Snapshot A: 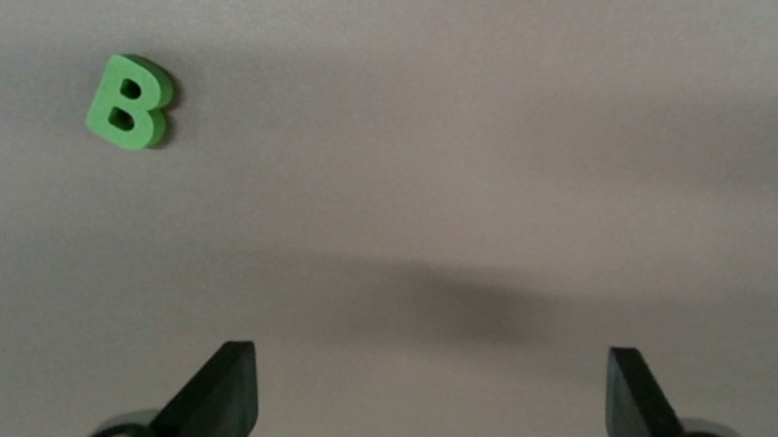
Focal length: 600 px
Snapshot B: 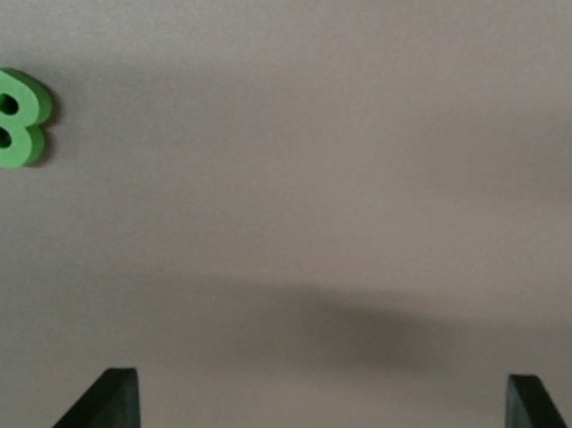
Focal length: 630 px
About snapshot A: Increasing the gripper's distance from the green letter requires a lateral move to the right.
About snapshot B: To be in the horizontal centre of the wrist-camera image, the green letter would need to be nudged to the right.
